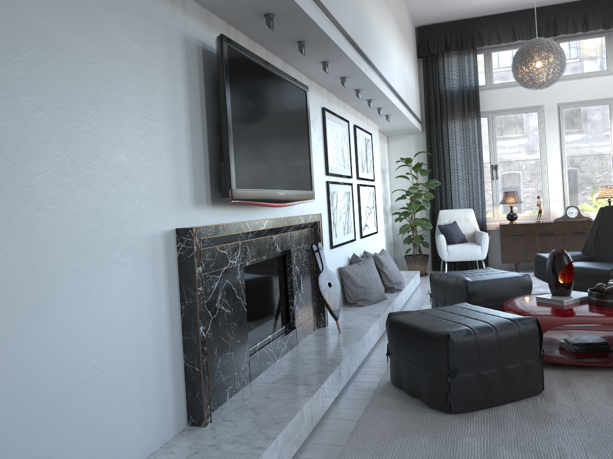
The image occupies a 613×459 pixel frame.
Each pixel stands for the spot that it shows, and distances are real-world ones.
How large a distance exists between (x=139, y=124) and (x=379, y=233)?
4.37 metres

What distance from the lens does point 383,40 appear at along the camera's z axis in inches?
181

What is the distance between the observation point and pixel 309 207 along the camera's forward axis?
3.64 meters

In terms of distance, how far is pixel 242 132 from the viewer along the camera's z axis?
2400 mm

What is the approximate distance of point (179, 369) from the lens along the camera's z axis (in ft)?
6.63

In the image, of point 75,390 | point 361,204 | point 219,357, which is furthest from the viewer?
point 361,204

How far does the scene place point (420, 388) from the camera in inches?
99.5

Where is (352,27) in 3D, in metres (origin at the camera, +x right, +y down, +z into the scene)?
(0.30, -1.18, 3.46)

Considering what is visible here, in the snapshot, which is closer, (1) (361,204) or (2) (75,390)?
(2) (75,390)

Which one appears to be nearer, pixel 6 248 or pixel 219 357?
pixel 6 248

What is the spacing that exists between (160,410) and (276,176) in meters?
1.30

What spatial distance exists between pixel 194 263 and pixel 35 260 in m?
0.69

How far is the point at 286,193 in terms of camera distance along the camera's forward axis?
9.40ft

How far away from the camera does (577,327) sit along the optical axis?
11.8ft

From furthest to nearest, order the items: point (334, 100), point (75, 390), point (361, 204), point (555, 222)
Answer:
point (555, 222)
point (361, 204)
point (334, 100)
point (75, 390)

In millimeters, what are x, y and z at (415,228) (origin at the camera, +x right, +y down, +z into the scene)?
(1380, 250, 6703)

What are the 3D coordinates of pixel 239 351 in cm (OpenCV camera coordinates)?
(-31, 65, 243)

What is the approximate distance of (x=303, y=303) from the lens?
10.8 feet

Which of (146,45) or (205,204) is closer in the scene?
(146,45)

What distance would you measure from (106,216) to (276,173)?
1.21 meters

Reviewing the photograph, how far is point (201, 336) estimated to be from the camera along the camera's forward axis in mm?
2034

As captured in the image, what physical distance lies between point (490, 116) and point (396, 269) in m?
3.14

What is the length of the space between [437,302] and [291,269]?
1.59 metres
